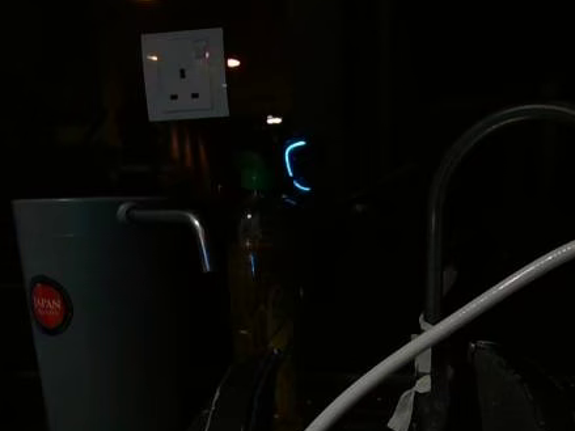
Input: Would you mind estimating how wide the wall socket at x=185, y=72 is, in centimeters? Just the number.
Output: 8.2
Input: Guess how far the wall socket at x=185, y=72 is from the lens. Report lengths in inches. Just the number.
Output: 20.4
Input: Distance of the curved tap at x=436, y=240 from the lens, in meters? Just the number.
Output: 0.460
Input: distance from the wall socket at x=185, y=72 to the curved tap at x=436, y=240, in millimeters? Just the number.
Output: 293
